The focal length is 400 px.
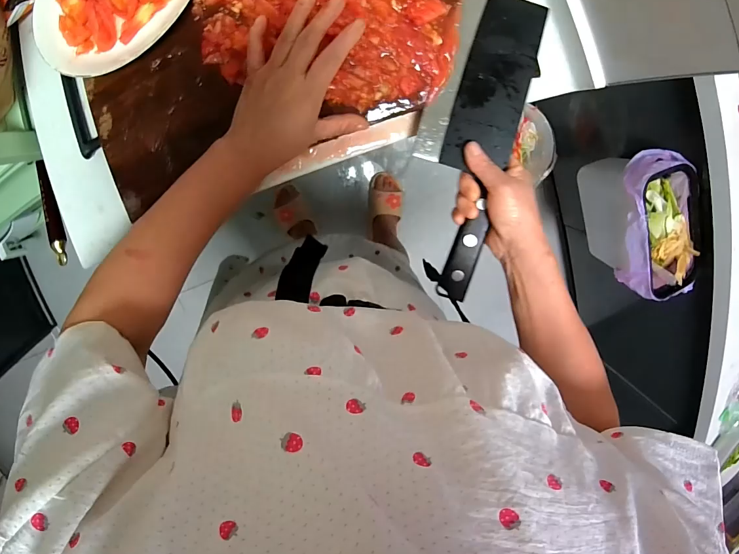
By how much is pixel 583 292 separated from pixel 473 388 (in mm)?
1149

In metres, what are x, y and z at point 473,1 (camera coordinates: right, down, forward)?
(0.097, -0.262, 0.309)

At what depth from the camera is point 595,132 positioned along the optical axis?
0.993m

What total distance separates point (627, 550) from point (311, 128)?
0.355m

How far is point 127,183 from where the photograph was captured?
1.106ft

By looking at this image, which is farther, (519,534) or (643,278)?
(643,278)

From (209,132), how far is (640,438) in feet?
1.443

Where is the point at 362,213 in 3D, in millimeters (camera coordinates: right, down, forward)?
(-21, -183, 1145)

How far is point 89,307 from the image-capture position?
0.774 feet

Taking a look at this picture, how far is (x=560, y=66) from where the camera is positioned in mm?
372

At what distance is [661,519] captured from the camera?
0.143 metres

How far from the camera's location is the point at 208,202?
0.294 metres

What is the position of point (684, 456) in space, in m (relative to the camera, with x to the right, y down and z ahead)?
(0.232, 0.142, 0.211)

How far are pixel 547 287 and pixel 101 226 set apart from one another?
45.5cm

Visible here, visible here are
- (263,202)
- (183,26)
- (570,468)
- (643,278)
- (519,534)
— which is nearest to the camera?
(519,534)

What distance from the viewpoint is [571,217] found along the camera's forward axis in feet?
3.598

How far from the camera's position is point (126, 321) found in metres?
0.254

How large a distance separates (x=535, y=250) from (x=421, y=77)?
186 mm

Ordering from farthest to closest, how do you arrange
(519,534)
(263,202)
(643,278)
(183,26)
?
(263,202) > (643,278) > (183,26) > (519,534)

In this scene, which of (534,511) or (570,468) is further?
(570,468)

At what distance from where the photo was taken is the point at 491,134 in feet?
1.122

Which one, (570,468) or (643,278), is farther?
(643,278)

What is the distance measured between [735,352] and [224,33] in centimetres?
101.3
